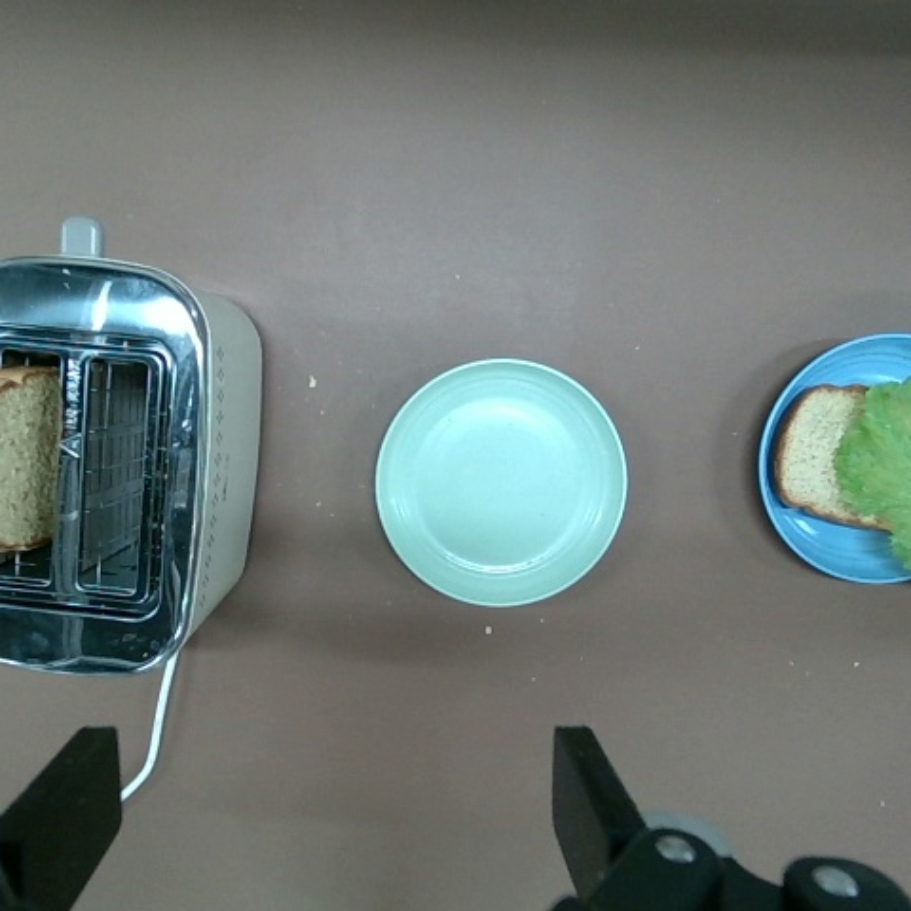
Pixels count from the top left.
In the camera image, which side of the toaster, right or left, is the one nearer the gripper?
right
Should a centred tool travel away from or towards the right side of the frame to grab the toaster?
away from
